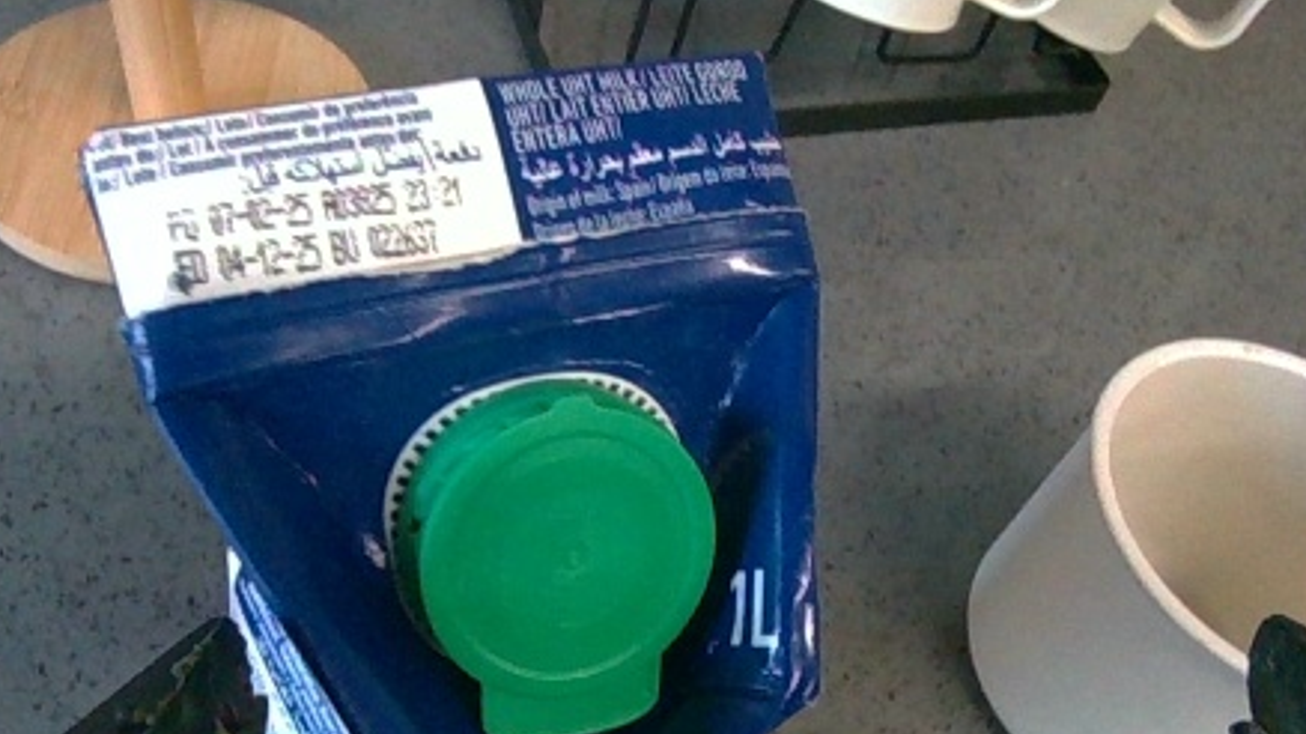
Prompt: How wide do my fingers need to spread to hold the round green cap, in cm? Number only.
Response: 3.0

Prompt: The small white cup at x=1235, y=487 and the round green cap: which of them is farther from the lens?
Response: small white cup

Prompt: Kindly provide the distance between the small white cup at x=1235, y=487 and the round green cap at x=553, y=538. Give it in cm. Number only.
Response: 26.6

